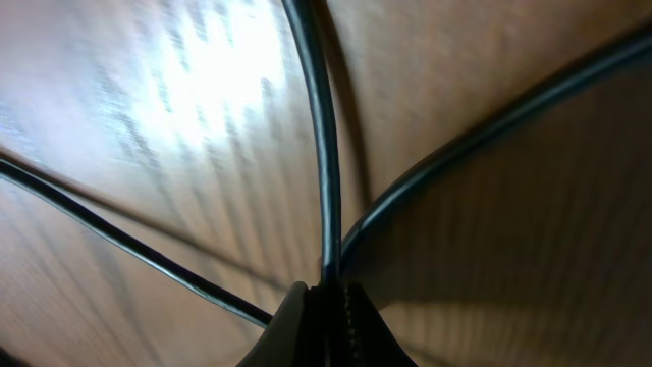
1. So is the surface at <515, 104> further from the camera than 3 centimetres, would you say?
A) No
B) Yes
B
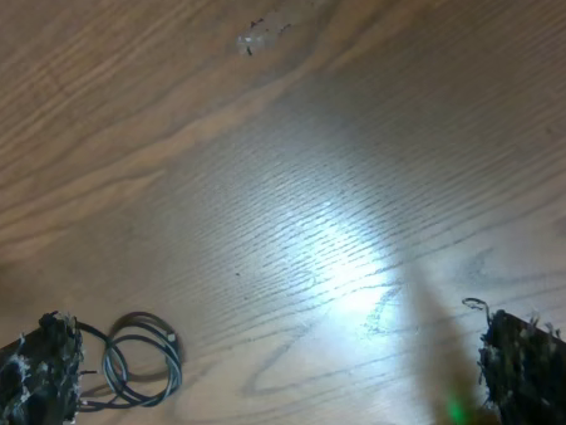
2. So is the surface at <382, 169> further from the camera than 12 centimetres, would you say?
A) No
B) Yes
B
